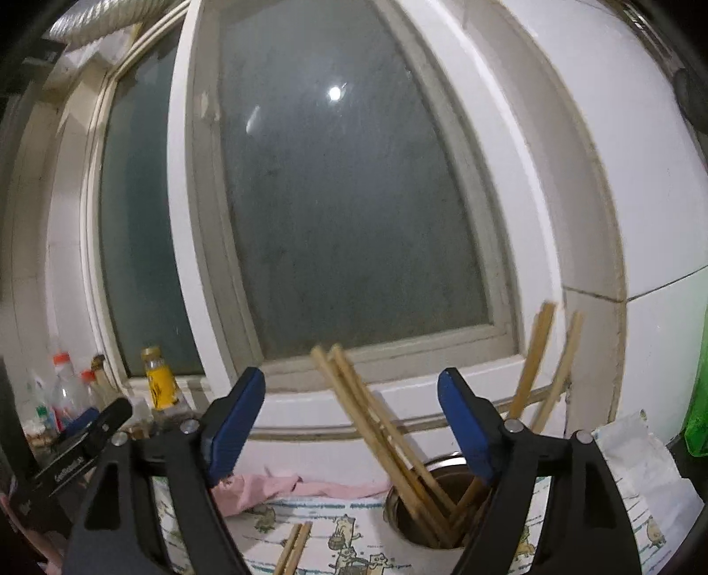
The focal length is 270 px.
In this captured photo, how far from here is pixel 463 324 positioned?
25.3 cm

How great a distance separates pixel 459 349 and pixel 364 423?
0.15 meters

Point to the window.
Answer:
(344, 199)

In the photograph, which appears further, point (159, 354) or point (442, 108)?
point (159, 354)

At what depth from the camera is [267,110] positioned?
0.26 m

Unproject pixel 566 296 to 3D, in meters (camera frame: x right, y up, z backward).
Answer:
(0.209, 0.001, -0.202)

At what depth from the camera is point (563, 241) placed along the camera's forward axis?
191 millimetres

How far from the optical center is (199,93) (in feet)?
0.91

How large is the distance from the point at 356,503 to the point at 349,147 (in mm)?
394

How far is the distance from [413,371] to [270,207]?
234 mm

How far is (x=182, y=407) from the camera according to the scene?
279mm

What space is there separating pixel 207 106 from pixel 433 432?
1.686ft

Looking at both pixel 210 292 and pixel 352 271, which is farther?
pixel 210 292

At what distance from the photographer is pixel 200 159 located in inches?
11.23

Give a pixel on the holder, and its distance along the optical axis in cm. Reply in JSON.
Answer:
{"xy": [400, 502], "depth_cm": 14.3}

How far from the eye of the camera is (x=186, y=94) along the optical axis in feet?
0.85

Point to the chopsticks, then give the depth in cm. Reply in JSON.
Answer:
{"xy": [376, 425], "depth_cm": 16.6}

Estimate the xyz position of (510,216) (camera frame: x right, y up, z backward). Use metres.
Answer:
(0.143, 0.074, -0.206)

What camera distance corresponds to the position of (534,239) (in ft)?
0.67

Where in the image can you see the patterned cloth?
(354, 538)

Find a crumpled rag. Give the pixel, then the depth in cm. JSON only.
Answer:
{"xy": [274, 484], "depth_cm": 26.6}
